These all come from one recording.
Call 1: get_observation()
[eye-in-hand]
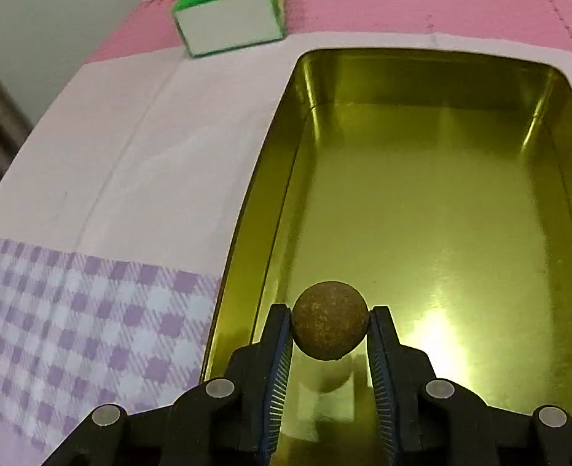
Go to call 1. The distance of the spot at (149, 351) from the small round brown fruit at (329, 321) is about 5.1 inches.
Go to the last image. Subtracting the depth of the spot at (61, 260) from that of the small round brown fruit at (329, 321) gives -5.3 inches.
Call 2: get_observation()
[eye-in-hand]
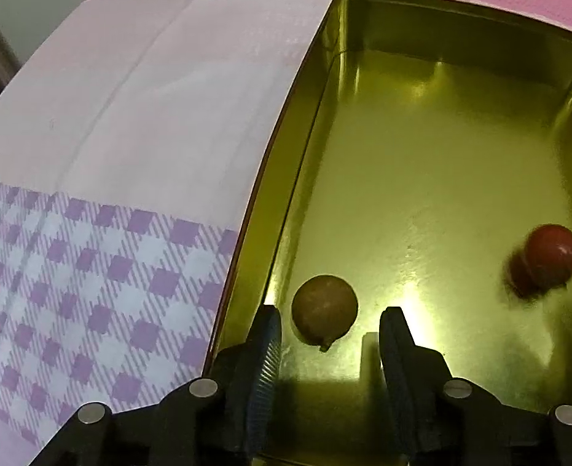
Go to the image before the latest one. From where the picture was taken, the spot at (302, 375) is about 6.8 inches away.
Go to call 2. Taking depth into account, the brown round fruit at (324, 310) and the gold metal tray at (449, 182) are 3.7 inches apart.
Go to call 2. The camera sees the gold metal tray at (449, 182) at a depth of 6.8 inches.
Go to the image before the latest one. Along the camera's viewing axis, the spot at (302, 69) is 8.8 inches out.
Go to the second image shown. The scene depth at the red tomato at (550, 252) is 4.9 inches.
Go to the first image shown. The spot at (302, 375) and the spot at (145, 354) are 3.5 inches apart.
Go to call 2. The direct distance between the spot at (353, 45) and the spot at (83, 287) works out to 8.3 inches.
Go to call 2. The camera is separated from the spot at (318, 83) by 7.2 inches.
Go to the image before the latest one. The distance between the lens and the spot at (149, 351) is 7.7 inches.
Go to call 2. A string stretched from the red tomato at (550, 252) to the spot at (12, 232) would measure 11.5 inches.
